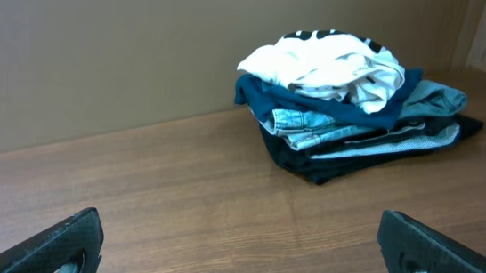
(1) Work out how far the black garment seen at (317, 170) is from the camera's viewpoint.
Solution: 15.3 in.
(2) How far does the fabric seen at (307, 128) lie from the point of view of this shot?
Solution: 16.1 in.
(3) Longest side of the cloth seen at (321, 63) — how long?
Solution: 8.2 in.
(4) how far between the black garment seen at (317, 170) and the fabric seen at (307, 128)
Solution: 2.3 in.
